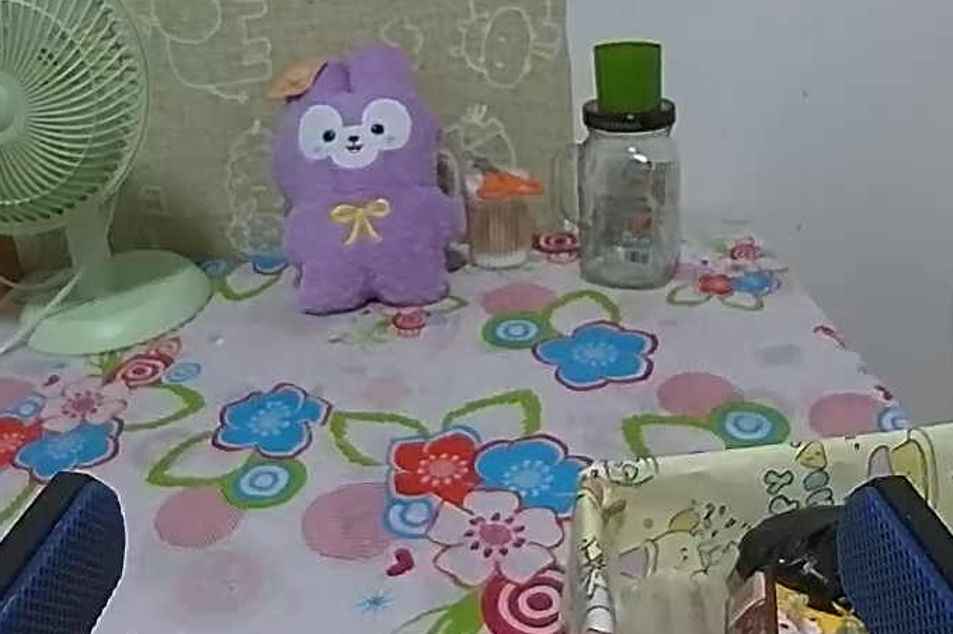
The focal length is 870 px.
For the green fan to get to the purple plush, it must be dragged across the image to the right.
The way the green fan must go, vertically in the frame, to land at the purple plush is down.
